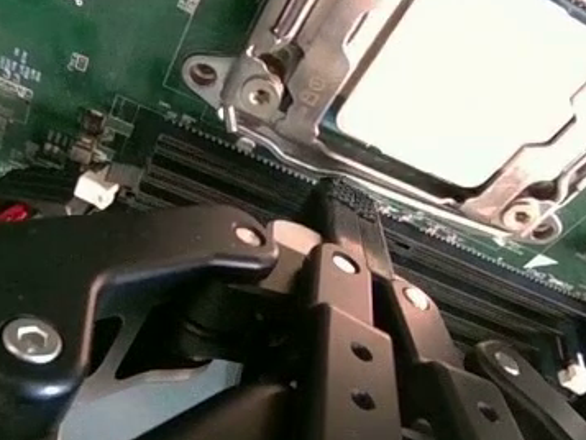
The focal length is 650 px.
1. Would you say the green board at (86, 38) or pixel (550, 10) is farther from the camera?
The green board at (86, 38), it's more distant.
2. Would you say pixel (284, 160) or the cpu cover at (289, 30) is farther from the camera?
Pixel (284, 160), it's more distant.
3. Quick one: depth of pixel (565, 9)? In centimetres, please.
Close to 12.1 cm.
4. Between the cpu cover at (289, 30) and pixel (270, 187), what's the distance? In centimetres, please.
The distance is about 4.4 cm.
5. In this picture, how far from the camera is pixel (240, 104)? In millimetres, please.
I'd say 142 mm.
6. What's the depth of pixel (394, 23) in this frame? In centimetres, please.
It's 12.5 cm away.
